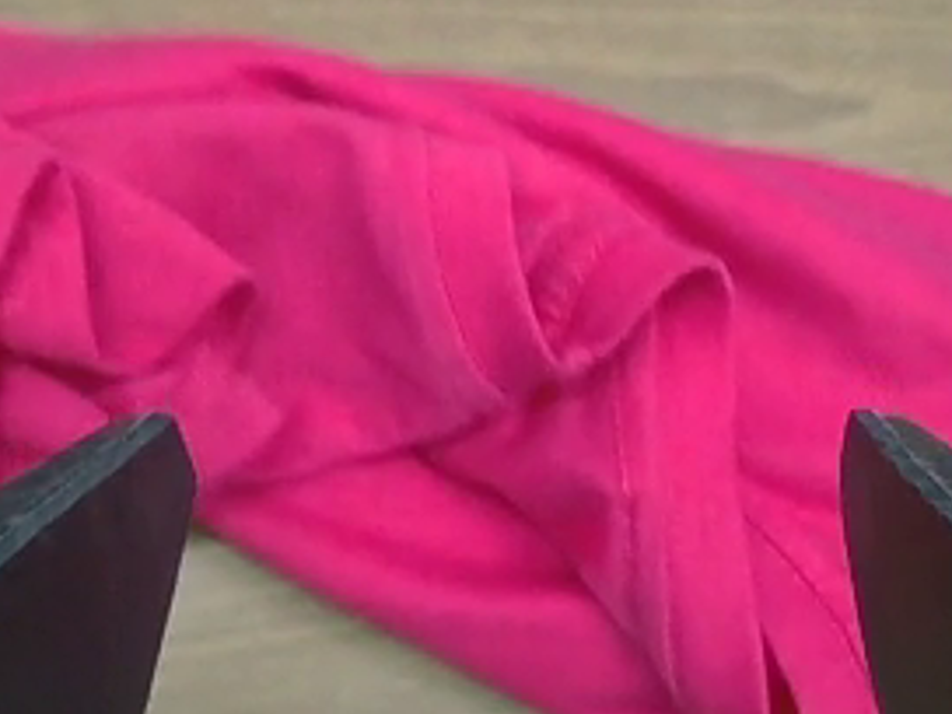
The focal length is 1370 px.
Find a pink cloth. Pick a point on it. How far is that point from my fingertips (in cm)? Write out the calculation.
Where the fingertips would meet: pixel (512, 442), depth ≈ 14.9 cm
Pink cloth: pixel (512, 362), depth ≈ 28.3 cm
Ahead = object depth - fingertip depth = 28.3 - 14.9 = 13.4 cm
Right of the fingertips ≈ -0.5 cm
Down from the fingertips ≈ -0.2 cm
Straight-line distance = sqrt(ahead^2 + right^2 + down^2) = sqrt(13.4^2 + (-0.5)^2 + (-0.2)^2) = 13.4 cm
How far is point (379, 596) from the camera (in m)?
0.29
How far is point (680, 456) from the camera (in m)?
0.29
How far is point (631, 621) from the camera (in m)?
0.29
